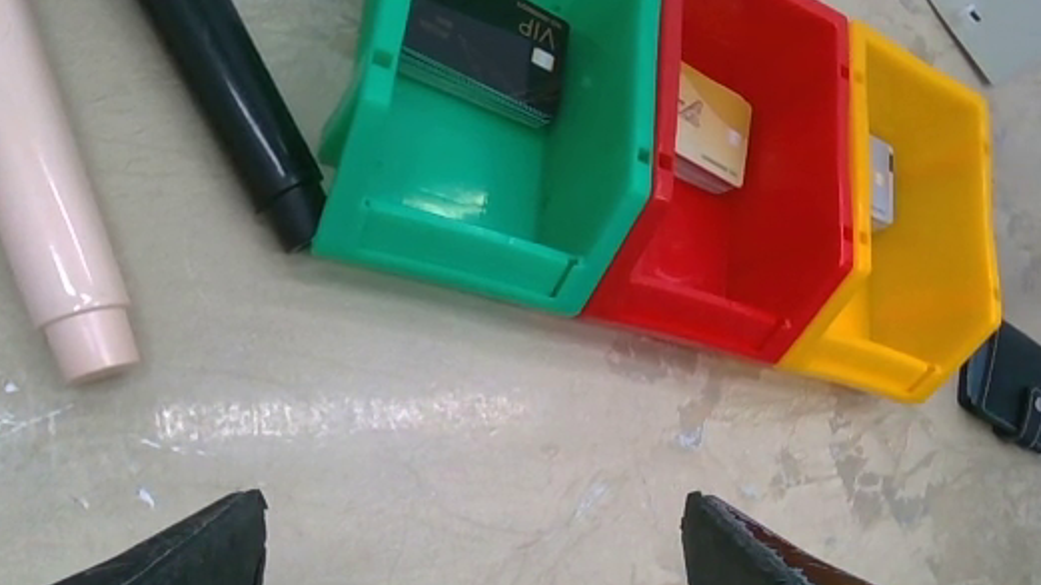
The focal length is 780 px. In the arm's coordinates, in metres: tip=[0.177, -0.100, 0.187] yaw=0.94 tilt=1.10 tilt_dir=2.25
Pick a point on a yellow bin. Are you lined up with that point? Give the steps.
Yellow bin: at (916, 306)
Spot straight below the gripper: (281, 518)
Gap right in the image ≈ 0.354 m
Gap up in the image ≈ 0.127 m
Image right, in the arm's axes = (cos(yaw), sin(yaw)) = (cos(0.94), sin(0.94)) = (0.590, 0.808)
Image up, in the arm's axes = (-sin(yaw), cos(yaw)) = (-0.808, 0.590)
Move = gap right · image right + gap up · image up = 0.354 · (0.590, 0.808) + 0.127 · (-0.808, 0.590) = (0.106, 0.361) m
New position = tip + move = (0.177, -0.100) + (0.106, 0.361) = (0.283, 0.261) m
Distance to move = √(0.106² + 0.361²) = 0.376 m
Lined up (within 0.02 m)? 0.376 ≥ 0.02, so no
